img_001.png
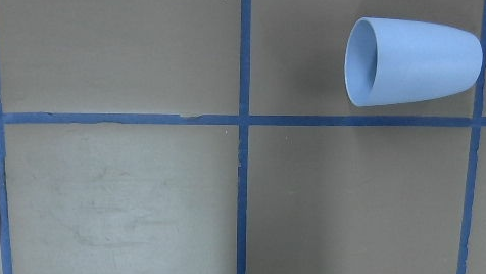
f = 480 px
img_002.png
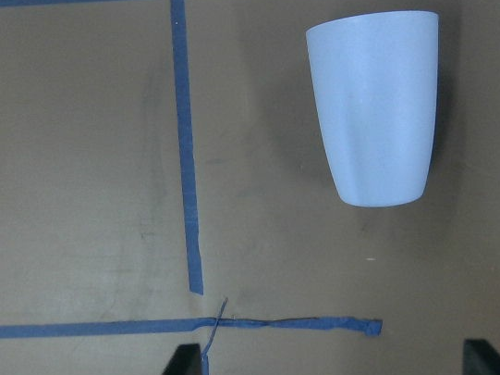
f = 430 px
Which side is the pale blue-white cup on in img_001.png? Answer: right
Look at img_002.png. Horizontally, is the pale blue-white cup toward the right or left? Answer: right
